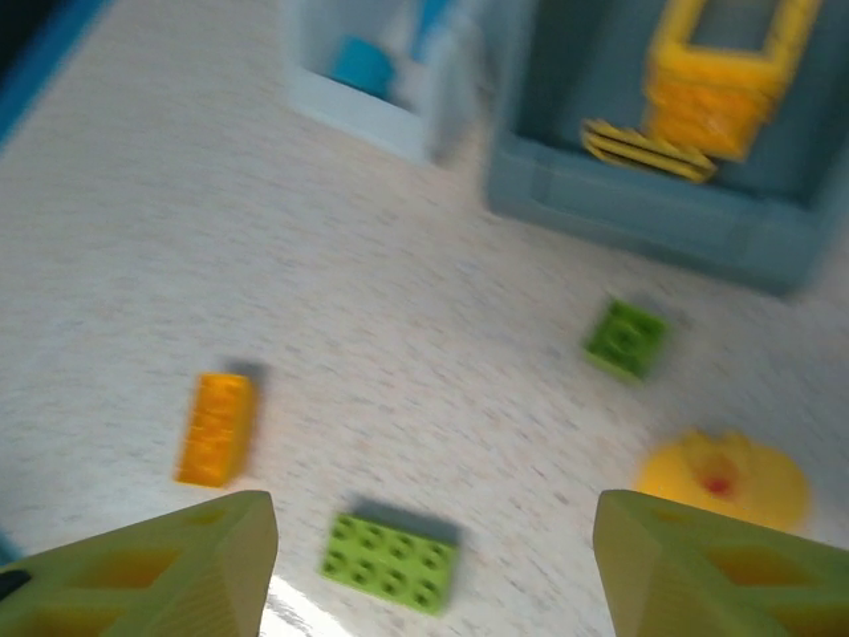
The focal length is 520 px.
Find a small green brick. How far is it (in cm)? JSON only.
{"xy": [626, 339], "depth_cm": 25.1}
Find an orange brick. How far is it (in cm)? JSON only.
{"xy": [215, 427], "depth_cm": 29.5}
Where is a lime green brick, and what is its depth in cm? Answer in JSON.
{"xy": [391, 562], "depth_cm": 24.8}
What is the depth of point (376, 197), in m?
0.341
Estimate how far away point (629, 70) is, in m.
0.315
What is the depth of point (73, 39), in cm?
50.0
